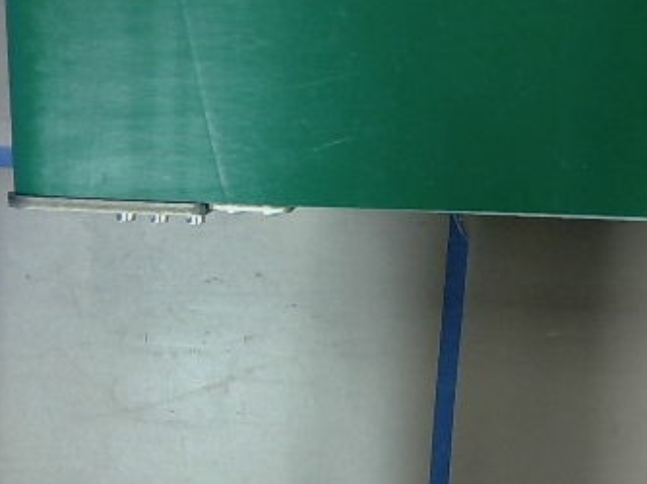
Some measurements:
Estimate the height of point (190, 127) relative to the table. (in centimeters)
7.3 centimetres
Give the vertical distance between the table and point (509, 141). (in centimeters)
7.3 centimetres
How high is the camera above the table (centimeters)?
43.1 centimetres
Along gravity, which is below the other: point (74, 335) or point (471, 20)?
point (74, 335)
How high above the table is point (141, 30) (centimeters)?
7.2 centimetres
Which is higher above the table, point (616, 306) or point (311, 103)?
point (311, 103)
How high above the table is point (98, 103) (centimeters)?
7.2 centimetres
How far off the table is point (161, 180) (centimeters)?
7.3 centimetres
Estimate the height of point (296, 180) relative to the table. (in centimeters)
7.3 centimetres
